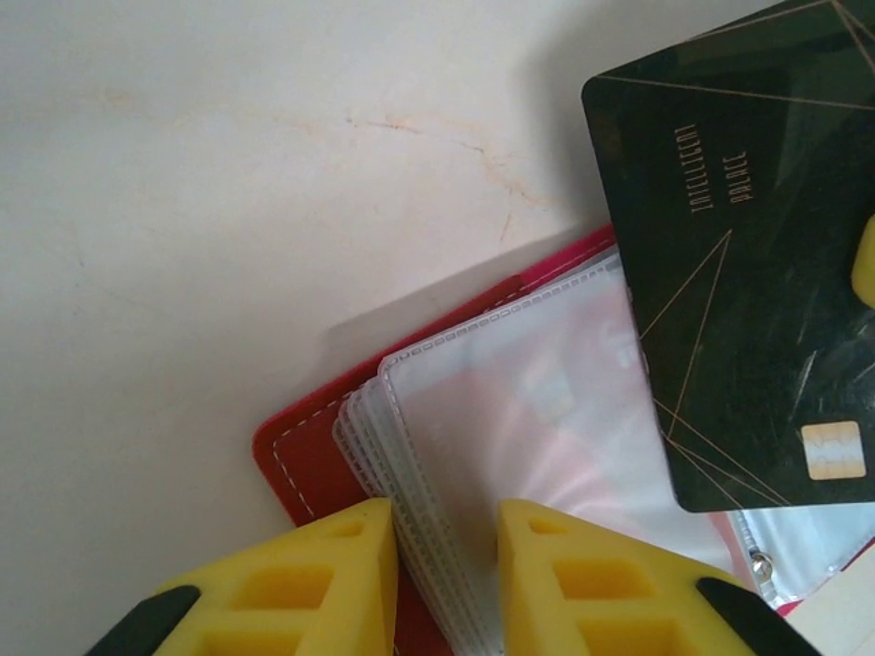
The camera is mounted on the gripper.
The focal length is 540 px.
From the camera, how far is the black card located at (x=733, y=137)?
Answer:
8.4 centimeters
From the camera, how far is the red cover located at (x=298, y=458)?
Answer:
9.2 centimeters
Lateral shift needed to align the end effector with the red cover?
Answer:
2.6 centimeters to the left
which way in the cam pic up or down so the jaws face the red cover
Answer:
up
Is the black card left or right of the gripper, and by how much?
Answer:
4.5 centimeters to the right
How far vertically does the black card sit from the gripper's forward line, in the gripper's own frame?
Answer:
6.3 centimeters up
